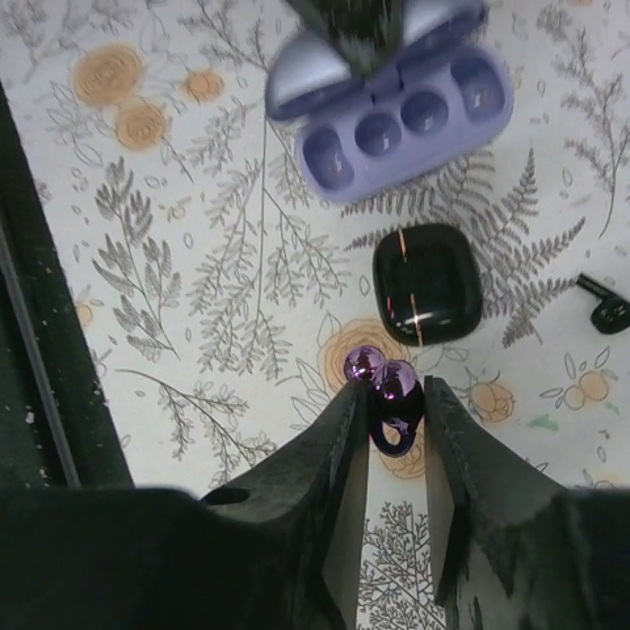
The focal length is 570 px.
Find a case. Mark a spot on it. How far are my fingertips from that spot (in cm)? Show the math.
Where the fingertips would meet: at (395, 391), depth ≈ 14.9 cm
Case: at (403, 121), depth ≈ 15.4 cm
Forward = object depth − fingertip depth = 15.4 − 14.9 = 0.5 cm
Right of the fingertips ≈ 0.2 cm
Down from the fingertips ≈ -7.3 cm
Distance = √(forward² + right² + down²) = √(0.5² + 0.2² + (-7.3)²) = 7.3 cm
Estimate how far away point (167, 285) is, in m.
0.269
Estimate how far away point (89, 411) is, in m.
0.259
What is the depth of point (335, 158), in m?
0.162
